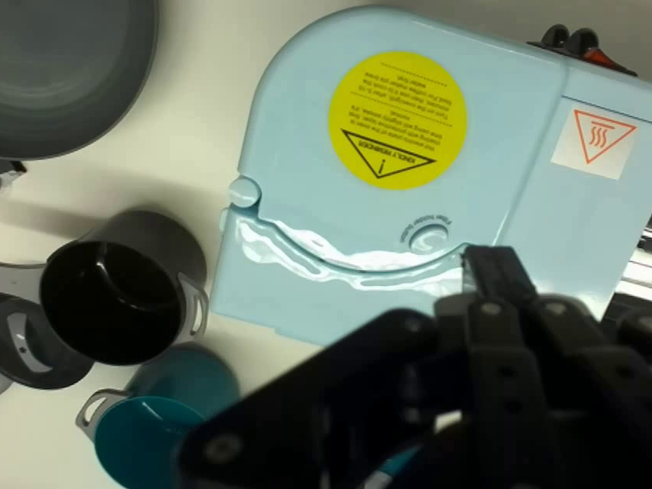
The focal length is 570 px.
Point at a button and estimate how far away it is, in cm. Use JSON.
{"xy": [430, 238], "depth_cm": 27.8}
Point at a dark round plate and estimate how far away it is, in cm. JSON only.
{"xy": [24, 84], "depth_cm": 47.1}
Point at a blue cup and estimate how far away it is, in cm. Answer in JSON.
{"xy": [182, 389], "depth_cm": 50.9}
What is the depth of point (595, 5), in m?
0.438
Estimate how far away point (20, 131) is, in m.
0.472
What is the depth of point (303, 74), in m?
0.260
